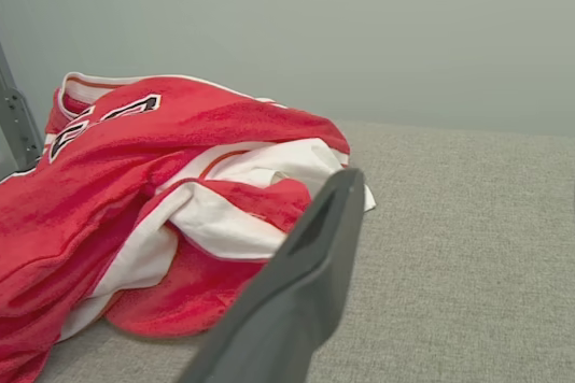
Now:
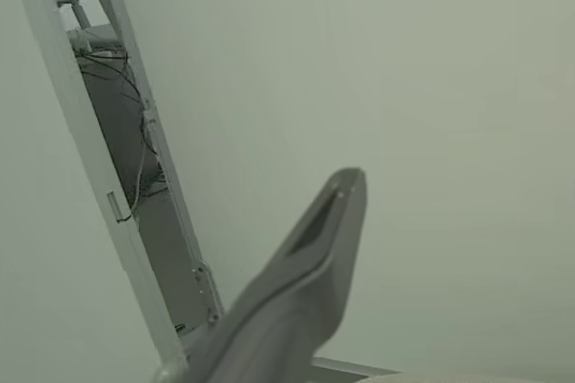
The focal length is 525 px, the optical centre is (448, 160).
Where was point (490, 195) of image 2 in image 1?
[301, 18]
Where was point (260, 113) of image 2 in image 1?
out of view
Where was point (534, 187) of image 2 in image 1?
[336, 11]
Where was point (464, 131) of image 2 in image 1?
out of view
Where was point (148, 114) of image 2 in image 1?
out of view
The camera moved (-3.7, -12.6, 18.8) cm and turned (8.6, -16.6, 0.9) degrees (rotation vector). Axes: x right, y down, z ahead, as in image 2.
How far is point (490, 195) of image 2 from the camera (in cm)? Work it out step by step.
In image 1: (301, 18)
Lens distortion: small
With the camera's turn undone = (301, 18) rotated by (-8.6, 16.6, -0.9) degrees = (457, 105)
Disparity in y = 105 − 195 = -90 px
Pixels from centre = 105 − 160 = -55 px
Depth = (focal length × move down − pixels from centre × move ahead) ÷ disparity = (525 × (-12.6) − (-55) × 18.8) ÷ (-90) = (-6615 − (-1034)) ÷ (-90) = -5581 ÷ (-90) = 62.0 cm
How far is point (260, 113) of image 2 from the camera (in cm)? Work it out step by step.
In image 1: out of view, so can't triangulate
Depth ≈ 69.4 cm
